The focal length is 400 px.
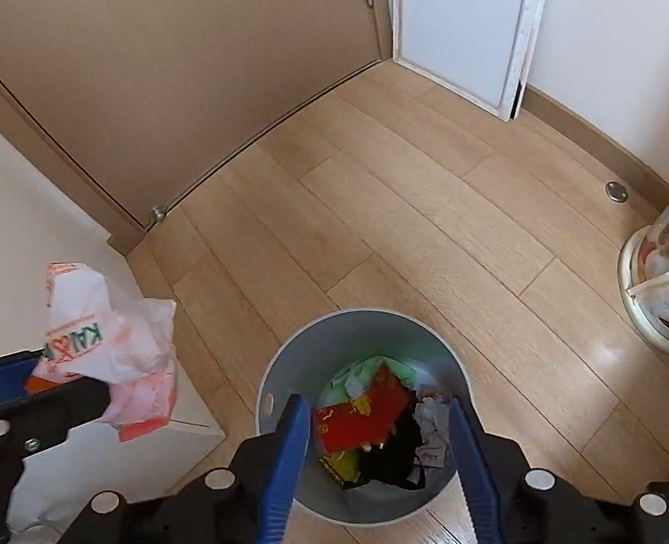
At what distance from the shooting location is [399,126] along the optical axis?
34.37 inches

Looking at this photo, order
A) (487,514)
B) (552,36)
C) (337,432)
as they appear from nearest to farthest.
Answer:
(487,514), (337,432), (552,36)

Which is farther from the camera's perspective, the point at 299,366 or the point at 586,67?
the point at 586,67

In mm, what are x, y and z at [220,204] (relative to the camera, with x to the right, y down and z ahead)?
(-266, -157, 879)

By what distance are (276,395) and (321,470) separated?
206mm

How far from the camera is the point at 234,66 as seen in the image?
761 millimetres

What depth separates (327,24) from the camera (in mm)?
815

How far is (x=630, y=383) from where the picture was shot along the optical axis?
0.523 meters

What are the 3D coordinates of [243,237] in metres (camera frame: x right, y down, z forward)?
(-0.194, -0.074, 0.822)

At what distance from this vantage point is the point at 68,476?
14.90 inches

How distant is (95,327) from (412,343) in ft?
1.354

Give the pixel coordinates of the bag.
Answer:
[104,337]

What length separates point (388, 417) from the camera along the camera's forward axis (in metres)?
0.551

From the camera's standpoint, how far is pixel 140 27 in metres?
0.562

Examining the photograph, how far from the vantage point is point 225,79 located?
30.45 inches

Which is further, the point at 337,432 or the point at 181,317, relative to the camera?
the point at 181,317

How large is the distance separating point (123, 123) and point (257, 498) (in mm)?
821

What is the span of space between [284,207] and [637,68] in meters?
0.775

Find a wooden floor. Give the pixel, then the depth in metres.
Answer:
[443, 203], 0.755 metres

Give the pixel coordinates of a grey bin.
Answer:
(277, 401)
